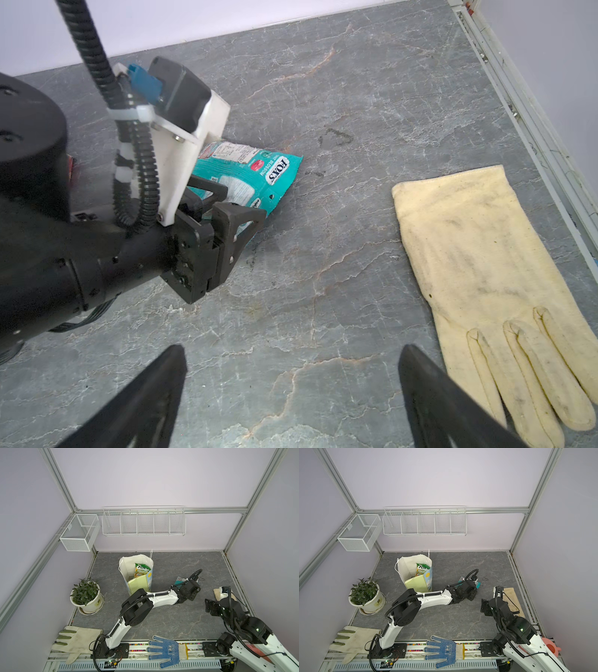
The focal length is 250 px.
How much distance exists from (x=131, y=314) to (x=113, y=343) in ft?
0.11

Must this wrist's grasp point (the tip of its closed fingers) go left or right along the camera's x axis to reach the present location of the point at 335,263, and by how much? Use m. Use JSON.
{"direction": "right", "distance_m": 0.046}

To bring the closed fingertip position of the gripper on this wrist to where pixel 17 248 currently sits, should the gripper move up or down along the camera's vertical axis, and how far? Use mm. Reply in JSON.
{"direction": "up", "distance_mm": 39}

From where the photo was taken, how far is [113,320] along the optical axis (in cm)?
30.0

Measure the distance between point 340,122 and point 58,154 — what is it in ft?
1.14

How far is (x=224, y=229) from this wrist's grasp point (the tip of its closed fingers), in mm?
116

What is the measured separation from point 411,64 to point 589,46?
0.668 ft

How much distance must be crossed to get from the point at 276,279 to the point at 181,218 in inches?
6.04

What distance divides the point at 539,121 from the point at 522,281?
0.905ft

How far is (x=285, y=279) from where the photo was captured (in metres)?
0.29

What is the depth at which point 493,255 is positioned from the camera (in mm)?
272

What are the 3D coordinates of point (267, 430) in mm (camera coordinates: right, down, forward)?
(-31, 182, 242)

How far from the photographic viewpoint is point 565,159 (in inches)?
13.79

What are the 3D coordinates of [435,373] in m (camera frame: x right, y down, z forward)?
(0.041, 0.042, 0.078)

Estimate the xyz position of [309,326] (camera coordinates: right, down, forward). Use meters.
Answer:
(0.011, 0.102, 0.273)

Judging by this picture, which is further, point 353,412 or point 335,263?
point 335,263

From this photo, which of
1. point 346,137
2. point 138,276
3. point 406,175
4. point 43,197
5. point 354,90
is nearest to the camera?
point 43,197

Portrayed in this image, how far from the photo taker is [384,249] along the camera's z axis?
0.29 metres

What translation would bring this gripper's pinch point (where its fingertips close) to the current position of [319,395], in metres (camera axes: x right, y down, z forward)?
(0.024, 0.107, 0.153)

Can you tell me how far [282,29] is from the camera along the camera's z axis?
488 millimetres

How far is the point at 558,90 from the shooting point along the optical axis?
0.36m

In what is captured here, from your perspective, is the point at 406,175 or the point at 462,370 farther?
the point at 406,175

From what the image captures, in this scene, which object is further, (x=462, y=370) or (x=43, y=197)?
(x=462, y=370)

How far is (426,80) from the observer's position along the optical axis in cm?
38.8

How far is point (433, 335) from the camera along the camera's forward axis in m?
0.26

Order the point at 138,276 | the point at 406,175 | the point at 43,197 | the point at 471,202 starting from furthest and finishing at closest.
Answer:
the point at 406,175 → the point at 471,202 → the point at 138,276 → the point at 43,197

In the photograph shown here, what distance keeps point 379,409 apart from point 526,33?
550 mm
